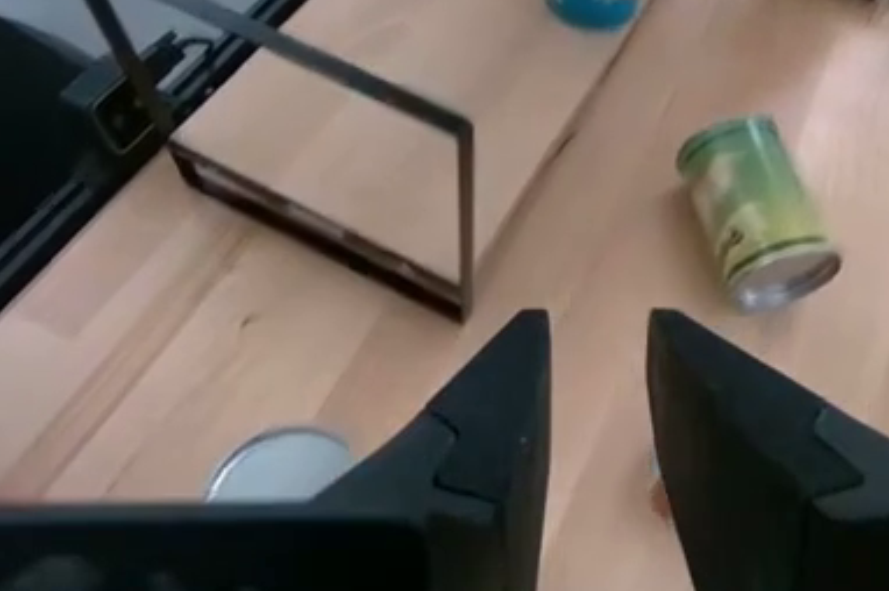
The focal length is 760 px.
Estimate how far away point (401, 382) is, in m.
0.42
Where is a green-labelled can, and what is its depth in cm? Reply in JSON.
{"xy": [776, 257], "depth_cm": 40.9}
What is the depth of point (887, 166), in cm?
53.3
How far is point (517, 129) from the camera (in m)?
0.46
